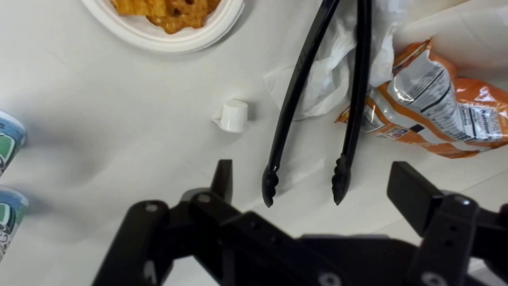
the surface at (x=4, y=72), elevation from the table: 0mm
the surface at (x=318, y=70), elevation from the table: 57mm
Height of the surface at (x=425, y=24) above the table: 30mm
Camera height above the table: 298mm
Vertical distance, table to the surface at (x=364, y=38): 47mm
